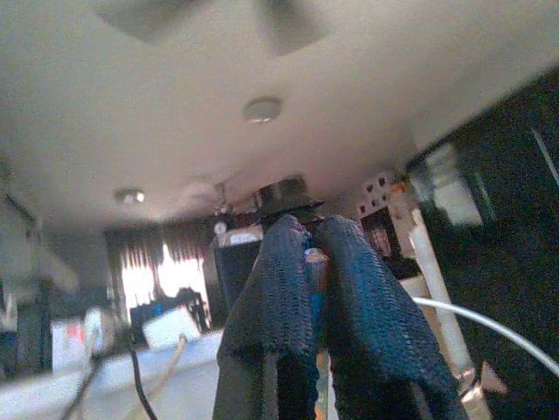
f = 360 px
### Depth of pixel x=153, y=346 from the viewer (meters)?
0.471 m

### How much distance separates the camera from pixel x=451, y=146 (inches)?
21.1 in

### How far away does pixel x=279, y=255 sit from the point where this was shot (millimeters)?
72 mm

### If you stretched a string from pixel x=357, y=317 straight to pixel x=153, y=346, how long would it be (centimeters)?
47.8 cm

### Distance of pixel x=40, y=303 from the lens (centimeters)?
52.5 cm

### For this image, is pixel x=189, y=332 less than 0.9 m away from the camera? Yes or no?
yes

